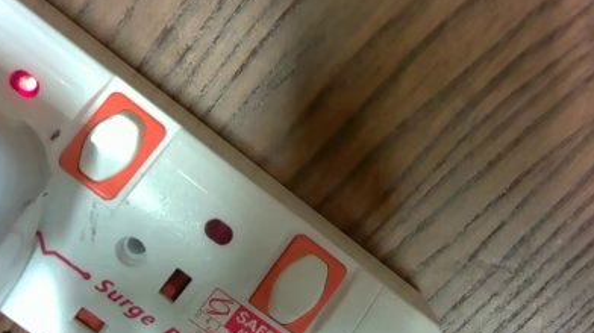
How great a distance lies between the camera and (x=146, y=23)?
0.128 metres

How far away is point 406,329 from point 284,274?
0.110 ft

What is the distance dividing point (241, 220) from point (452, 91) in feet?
0.210

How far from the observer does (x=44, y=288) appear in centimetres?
11.6

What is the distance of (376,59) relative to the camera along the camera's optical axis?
129mm

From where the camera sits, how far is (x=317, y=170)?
5.31 inches

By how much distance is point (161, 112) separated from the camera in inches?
4.52

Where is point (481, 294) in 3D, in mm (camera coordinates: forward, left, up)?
(141, -52, -37)

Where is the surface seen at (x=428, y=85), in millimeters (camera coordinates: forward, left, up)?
(130, -34, 21)

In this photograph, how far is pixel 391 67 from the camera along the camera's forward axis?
0.130 m

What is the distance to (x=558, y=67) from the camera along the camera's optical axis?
0.422 feet

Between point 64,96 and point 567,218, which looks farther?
point 567,218

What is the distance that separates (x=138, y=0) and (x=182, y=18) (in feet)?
0.040

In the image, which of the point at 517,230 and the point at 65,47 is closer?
the point at 65,47

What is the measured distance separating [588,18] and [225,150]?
9.6cm

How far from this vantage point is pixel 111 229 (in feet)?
0.371

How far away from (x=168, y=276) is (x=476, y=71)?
9.3 centimetres

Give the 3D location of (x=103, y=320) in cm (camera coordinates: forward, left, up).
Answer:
(11.8, 4.8, -3.8)

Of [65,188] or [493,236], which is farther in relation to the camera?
[493,236]

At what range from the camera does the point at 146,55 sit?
130mm
